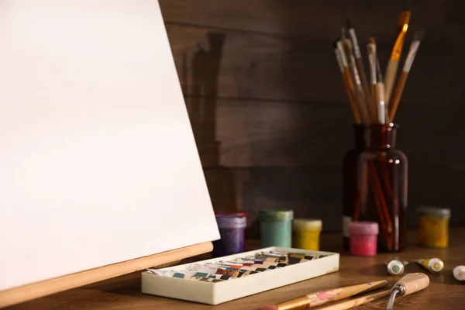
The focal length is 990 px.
Tell me how far into the scene the gouache jar with lid at 229,235 sits, measured from the camera. Use cm. No need to be exact. Number only. -> 104
distance camera the watercolor paint set at 238,274
Use cm. No need to be exact. Number only. -> 89
How far from the camera would you say the amber glass jar at 379,187 is in cm? No need to be exact. Number only. -> 111
At what distance from the camera does the teal paint jar at 276,228 appear in cm? No need to be exact. Number only. -> 109
